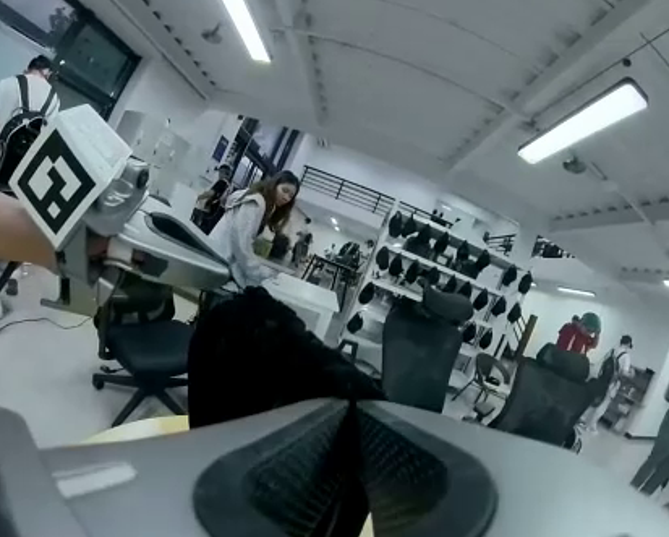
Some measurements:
depth from camera for pixel (405,156)
In centimeters, please. 309 cm.
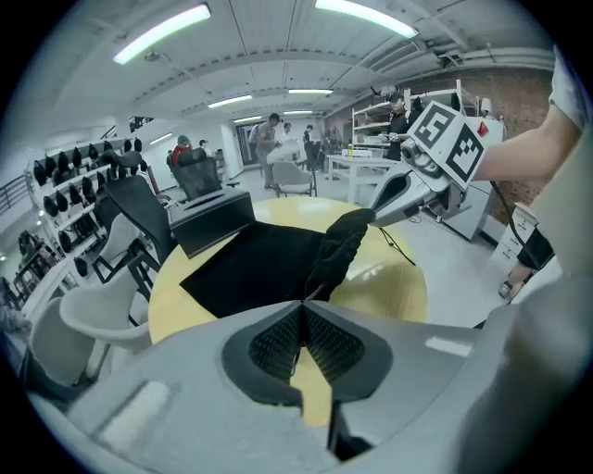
depth from camera for pixel (418,304)
In centimeters, please. 17 cm.
